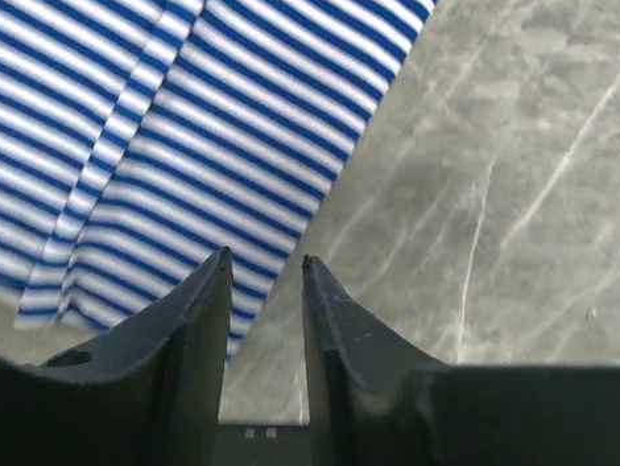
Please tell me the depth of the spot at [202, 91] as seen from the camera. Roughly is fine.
8 in, roughly.
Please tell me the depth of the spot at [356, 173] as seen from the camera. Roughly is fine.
9 in, roughly.
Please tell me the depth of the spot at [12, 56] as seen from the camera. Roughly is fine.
7 in, roughly.
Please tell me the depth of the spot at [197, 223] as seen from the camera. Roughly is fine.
8 in, roughly.
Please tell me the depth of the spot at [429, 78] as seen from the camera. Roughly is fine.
9 in, roughly.
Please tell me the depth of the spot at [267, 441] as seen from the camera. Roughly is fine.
10 in, roughly.
